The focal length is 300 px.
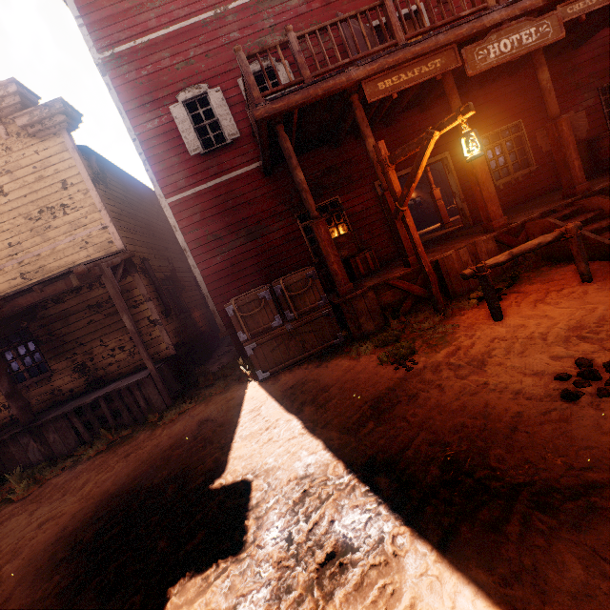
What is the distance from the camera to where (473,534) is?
1913 mm

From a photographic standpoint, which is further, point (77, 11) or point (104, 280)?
point (77, 11)

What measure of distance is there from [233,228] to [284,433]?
6404 mm

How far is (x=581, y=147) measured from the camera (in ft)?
28.5

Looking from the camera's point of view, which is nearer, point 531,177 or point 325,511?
point 325,511

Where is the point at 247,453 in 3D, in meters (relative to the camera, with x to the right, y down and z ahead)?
(-0.75, 1.92, 3.95)

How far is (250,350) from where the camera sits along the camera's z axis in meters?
6.37

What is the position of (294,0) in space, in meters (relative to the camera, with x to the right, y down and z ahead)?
(-0.30, -8.32, 8.33)

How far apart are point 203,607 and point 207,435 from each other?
116 inches

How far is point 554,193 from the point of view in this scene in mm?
8438

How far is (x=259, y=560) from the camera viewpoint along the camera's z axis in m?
2.35

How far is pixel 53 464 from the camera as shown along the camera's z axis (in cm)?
667

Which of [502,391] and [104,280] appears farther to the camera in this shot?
[104,280]

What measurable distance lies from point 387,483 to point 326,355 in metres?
3.95

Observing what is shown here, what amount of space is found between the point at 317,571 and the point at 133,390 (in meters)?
6.38

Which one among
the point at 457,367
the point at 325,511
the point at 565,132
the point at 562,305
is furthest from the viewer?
the point at 565,132

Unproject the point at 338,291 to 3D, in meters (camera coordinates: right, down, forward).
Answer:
(0.71, -0.29, 6.39)

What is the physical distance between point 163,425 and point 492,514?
6.10m

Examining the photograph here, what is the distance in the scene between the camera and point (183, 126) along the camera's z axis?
836 cm

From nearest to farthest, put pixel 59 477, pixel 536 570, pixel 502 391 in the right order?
pixel 536 570
pixel 502 391
pixel 59 477

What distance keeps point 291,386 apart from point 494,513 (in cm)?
389

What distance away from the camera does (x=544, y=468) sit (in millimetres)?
2119

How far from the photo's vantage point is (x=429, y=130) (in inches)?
179
